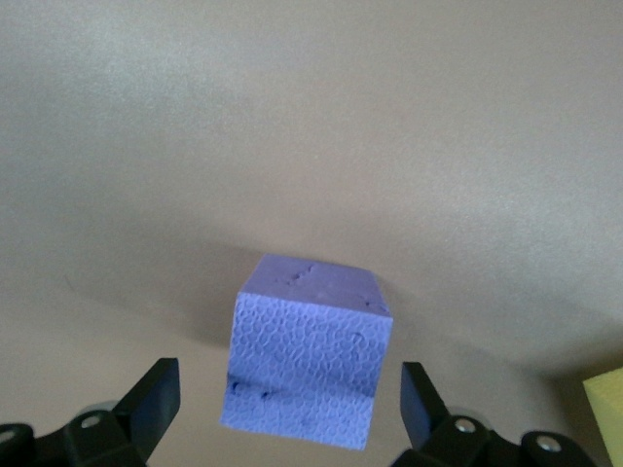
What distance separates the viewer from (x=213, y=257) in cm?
20.4

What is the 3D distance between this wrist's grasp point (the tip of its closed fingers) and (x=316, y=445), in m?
0.09

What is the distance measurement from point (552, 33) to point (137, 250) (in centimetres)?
23.7

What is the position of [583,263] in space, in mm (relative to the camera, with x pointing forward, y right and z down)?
(199, 143, 14)

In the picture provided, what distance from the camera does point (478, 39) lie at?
181mm

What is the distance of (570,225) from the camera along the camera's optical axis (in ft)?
0.64

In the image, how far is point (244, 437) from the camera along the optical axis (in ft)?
0.73

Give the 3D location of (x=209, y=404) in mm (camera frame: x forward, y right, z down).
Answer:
(220, -61, 98)

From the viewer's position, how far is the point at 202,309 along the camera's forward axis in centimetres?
20.9

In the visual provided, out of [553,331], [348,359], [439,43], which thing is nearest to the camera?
[348,359]

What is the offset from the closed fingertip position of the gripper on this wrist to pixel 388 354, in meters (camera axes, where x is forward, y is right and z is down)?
(0.047, 0.052, 0.003)

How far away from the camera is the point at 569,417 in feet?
0.70

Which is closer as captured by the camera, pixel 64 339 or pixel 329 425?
pixel 329 425

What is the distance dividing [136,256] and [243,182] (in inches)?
2.85

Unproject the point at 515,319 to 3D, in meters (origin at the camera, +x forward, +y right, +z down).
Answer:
(0.205, 0.110, 0.045)

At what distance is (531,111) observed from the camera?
186 mm

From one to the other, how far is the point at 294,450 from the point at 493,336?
0.13 meters

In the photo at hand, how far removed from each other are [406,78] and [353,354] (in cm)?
13.4

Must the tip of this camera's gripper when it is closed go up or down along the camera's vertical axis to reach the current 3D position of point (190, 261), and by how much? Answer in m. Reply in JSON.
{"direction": "up", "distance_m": 0.049}

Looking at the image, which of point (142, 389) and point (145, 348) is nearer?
point (142, 389)

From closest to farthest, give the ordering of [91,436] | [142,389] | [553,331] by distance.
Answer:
1. [91,436]
2. [142,389]
3. [553,331]

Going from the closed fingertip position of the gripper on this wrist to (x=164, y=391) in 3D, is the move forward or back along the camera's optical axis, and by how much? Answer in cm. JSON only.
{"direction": "back", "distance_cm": 2.8}

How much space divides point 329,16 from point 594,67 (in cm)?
13.1

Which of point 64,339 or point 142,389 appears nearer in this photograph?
point 142,389

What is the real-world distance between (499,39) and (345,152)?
0.300 ft

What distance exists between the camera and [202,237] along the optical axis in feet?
0.66

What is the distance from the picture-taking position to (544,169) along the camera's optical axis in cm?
19.1
